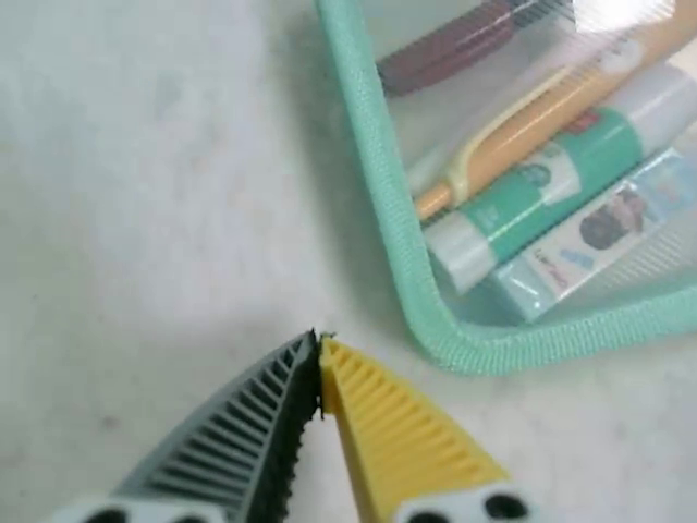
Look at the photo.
[INFO] the point at (362, 90) camera range (mm): 163
[INFO] the point at (59, 493) camera range (mm): 158
[INFO] the point at (260, 64) camera range (mm): 179
[INFO] the point at (131, 148) camera range (mm): 177
[INFO] the point at (178, 344) camera range (mm): 164
